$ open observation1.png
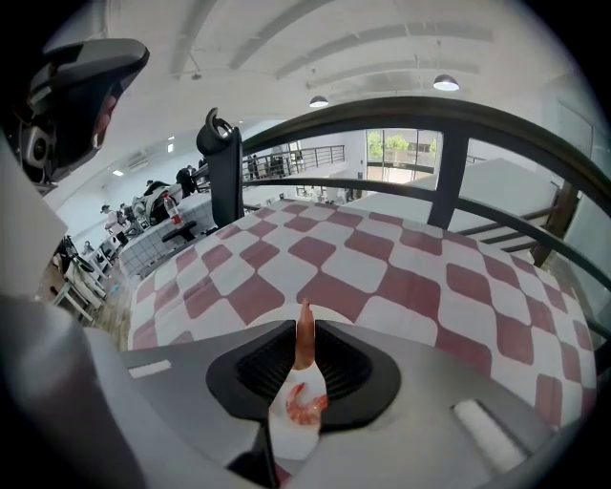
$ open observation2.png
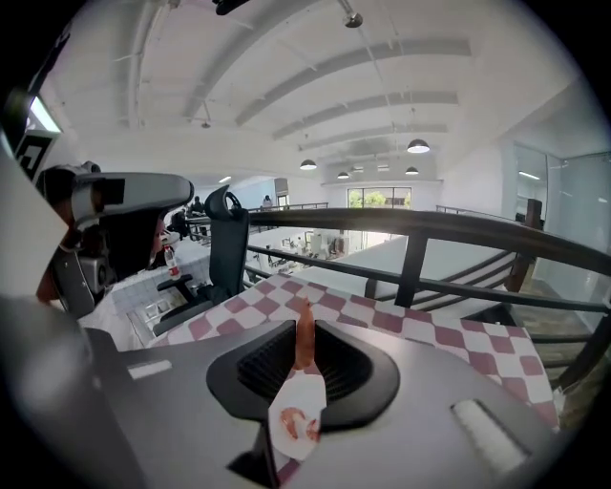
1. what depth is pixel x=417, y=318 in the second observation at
12.5 inches
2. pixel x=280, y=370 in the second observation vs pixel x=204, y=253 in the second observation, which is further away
pixel x=204, y=253 in the second observation
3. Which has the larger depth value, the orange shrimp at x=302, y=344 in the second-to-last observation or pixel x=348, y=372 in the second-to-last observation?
the orange shrimp at x=302, y=344 in the second-to-last observation
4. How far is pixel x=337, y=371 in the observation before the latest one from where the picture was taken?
2.8 inches
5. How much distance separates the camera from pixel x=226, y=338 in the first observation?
2.6 inches
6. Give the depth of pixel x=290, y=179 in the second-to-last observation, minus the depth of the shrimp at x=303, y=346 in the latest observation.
18.9 inches
